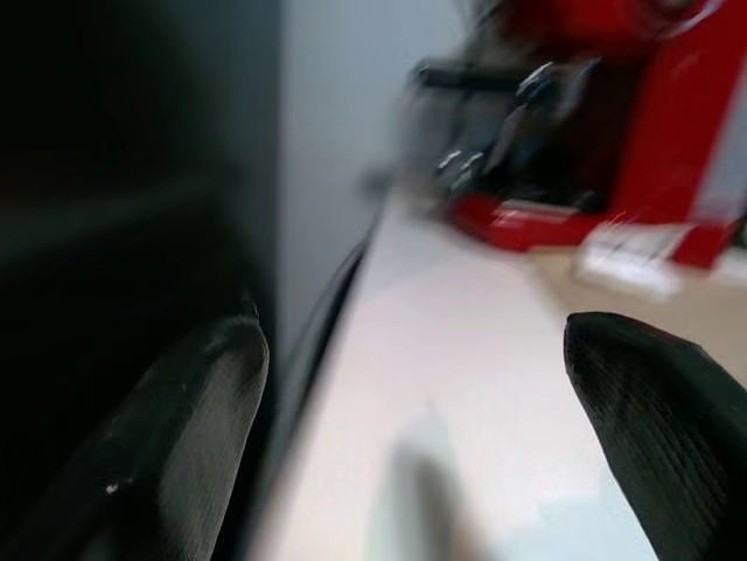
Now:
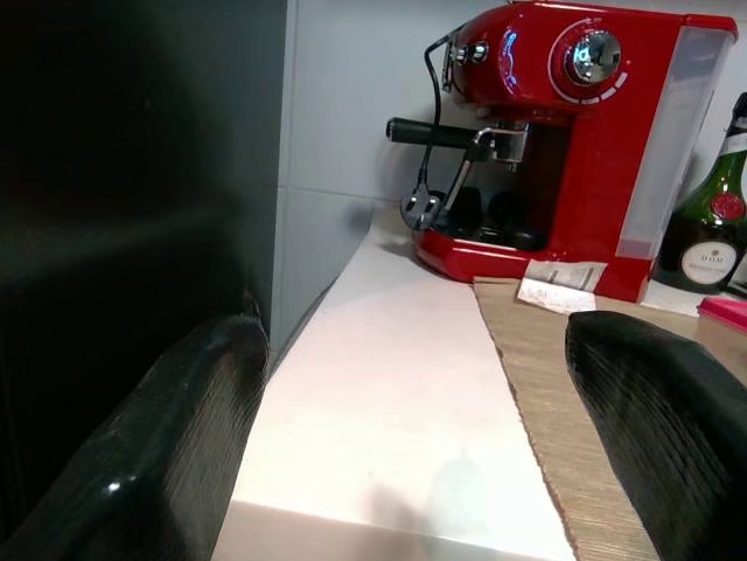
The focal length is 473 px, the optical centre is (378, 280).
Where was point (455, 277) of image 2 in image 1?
[505, 248]
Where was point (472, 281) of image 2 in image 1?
[525, 251]
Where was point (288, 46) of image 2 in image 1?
out of view
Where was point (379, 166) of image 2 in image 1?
[400, 120]
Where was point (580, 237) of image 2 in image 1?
[648, 197]
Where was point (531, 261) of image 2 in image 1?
[597, 226]
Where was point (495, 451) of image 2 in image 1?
hidden
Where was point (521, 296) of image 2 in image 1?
[584, 269]
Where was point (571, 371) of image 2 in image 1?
on the gripper
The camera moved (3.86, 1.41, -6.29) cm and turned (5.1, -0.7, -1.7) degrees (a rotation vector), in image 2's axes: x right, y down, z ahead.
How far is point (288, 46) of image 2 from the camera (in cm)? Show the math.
In image 1: out of view, so can't triangulate
Depth ≈ 66.0 cm
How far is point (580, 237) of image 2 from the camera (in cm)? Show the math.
In image 1: (648, 197)
Lens distortion: small
Corrected for the turn = (648, 197) rotated by (-5.1, 0.7, 1.7) degrees = (654, 247)
Disparity in x = 654 - 580 = 74 px
Pixels from centre = 654 - 378 = 276 px
Depth = (focal length · move right - pixels from centre · move ahead) / disparity = (473 · 3.86 - 276 · (-6.29)) / 74 = (1825.78 - (-1736.04)) / 74 = 3561.82 / 74 = 48.1 cm
